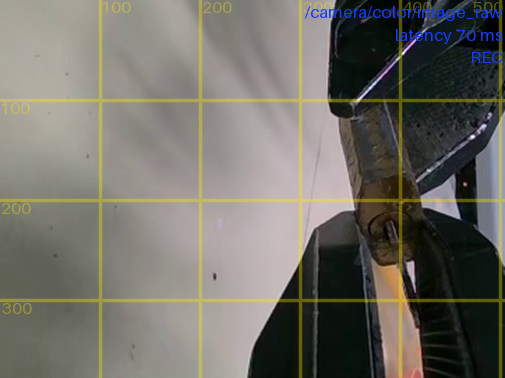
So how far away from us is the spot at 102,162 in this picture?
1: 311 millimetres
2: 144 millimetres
2: 144 millimetres
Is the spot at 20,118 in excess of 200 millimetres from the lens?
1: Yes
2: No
2: No
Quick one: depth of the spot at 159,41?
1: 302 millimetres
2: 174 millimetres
2: 174 millimetres
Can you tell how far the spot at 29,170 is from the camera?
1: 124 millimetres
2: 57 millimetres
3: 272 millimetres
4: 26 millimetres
1: 124 millimetres
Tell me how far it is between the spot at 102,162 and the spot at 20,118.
25 millimetres
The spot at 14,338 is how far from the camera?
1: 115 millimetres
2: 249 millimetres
1: 115 millimetres
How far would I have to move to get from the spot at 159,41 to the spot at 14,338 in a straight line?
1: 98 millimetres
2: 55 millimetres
1: 98 millimetres
